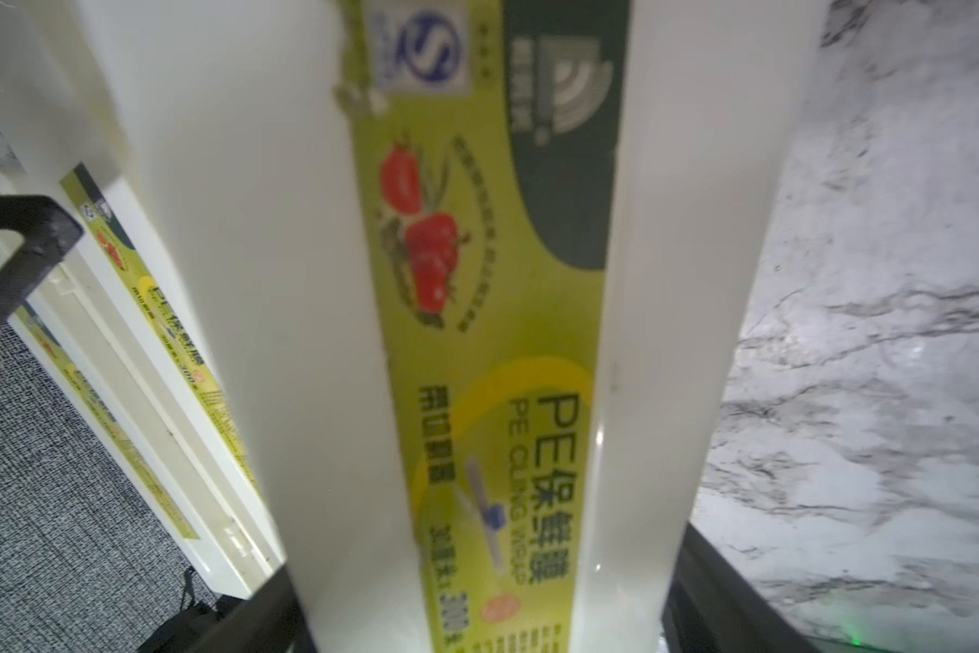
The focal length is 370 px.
tcp to the yellow label at pixel 88,395 along the approach axis, how far
(in mm) Answer in JSON.
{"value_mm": 132}

Lateral offset, tool tip to the yellow label at pixel 88,395? (in mm) Answer in JSON. Count left as positive.
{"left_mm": 284}

